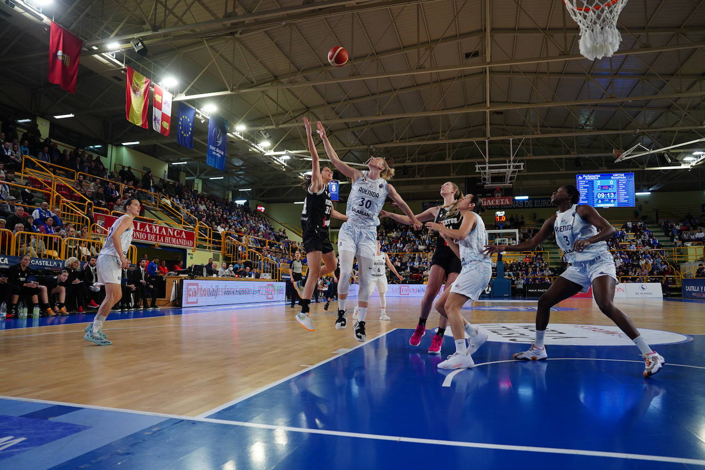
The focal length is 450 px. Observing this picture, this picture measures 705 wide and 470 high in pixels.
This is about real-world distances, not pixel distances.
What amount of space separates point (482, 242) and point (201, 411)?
3.04 m

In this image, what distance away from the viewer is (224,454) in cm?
199

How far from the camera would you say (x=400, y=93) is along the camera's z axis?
2189 centimetres

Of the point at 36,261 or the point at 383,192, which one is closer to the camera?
the point at 383,192

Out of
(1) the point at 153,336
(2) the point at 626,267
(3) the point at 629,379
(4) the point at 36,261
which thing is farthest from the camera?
(2) the point at 626,267

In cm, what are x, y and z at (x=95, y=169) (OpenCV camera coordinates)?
(-1141, -291, 1981)

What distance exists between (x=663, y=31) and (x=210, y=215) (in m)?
22.4

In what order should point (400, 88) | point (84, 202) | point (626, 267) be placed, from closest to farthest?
point (84, 202)
point (400, 88)
point (626, 267)

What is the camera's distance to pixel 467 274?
4328mm

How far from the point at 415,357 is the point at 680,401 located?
2315 mm

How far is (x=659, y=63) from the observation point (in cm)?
1875

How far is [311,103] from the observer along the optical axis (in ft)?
72.2

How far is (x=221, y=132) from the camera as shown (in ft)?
59.9

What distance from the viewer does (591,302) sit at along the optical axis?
59.2 ft

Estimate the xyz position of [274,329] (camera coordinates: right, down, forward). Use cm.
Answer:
(-133, 160, 757)

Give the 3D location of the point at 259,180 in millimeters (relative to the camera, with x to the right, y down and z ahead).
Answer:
(-7923, -4675, 38156)

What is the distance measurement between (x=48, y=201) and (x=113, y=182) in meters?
4.98

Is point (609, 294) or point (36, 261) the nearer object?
point (609, 294)

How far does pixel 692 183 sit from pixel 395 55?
3035cm

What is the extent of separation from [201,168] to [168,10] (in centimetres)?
2030

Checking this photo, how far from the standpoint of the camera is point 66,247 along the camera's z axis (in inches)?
461

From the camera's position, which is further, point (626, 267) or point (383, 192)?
point (626, 267)

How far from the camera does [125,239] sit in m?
6.16
